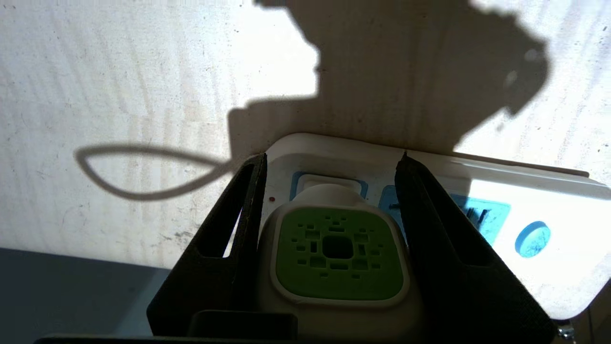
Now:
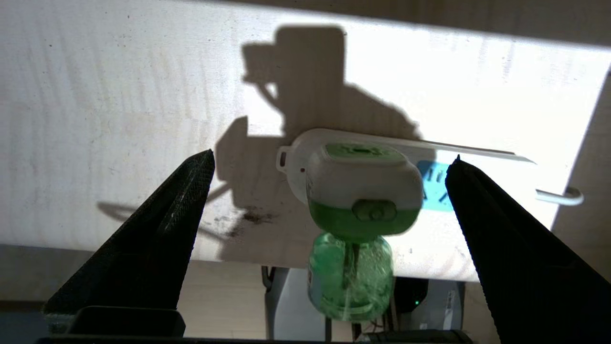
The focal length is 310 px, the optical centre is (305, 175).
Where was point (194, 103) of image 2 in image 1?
[127, 93]
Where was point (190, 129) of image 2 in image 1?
[129, 127]
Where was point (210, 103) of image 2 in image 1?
[149, 94]
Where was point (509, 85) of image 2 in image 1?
out of view
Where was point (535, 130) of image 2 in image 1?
out of view
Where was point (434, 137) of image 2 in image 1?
[467, 149]
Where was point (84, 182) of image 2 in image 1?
[12, 186]
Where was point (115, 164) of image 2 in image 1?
[44, 167]
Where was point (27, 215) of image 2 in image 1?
out of view
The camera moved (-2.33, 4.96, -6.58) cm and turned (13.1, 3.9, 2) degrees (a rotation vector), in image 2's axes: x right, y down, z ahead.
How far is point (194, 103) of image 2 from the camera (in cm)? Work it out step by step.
In image 1: (127, 93)
Lens distortion: small
With the camera's turn undone = (127, 93) rotated by (-13.1, -3.9, -2) degrees = (102, 170)
Disparity in x = 102 - 194 = -92 px
Pixels from centre = 102 - 305 = -203 px
Depth = (focal length × move right - pixels from centre × move ahead) / disparity = (310 × (-2.33) - (-203) × (-6.58)) / (-92) = (-722.3 - 1335.74) / (-92) = -2058.04 / (-92) = 22.4 cm
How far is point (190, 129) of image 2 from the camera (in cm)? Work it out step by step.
In image 1: (129, 127)
Lens distortion: small
With the camera's turn undone = (129, 127) rotated by (-13.1, -3.9, -2) degrees = (101, 205)
Disparity in x = 101 - 190 = -89 px
Pixels from centre = 101 - 305 = -204 px
Depth = (focal length × move right - pixels from centre × move ahead) / disparity = (310 × (-2.33) - (-204) × (-6.58)) / (-89) = (-722.3 - 1342.32) / (-89) = -2064.62 / (-89) = 23.2 cm
